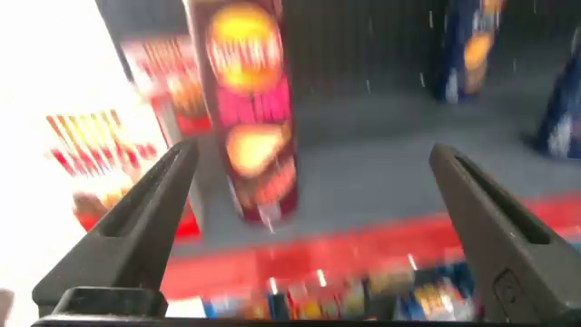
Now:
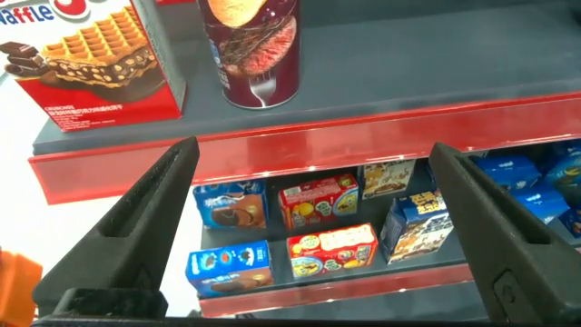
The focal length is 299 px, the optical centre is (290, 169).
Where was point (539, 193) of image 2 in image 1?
hidden
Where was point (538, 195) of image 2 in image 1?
hidden
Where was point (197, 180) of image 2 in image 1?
[211, 293]
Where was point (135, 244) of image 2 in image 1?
on the gripper
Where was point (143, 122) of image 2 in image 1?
hidden
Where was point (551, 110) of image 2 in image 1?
hidden
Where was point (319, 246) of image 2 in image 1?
out of view
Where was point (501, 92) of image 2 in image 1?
hidden
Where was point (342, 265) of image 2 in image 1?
out of view
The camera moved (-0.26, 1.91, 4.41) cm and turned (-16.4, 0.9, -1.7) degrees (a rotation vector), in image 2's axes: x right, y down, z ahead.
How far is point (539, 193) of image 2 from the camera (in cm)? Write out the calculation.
In image 1: hidden, so can't triangulate
Estimated depth ≈ 47.0 cm
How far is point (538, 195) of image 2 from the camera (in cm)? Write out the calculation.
In image 1: hidden, so can't triangulate
Estimated depth ≈ 46.6 cm
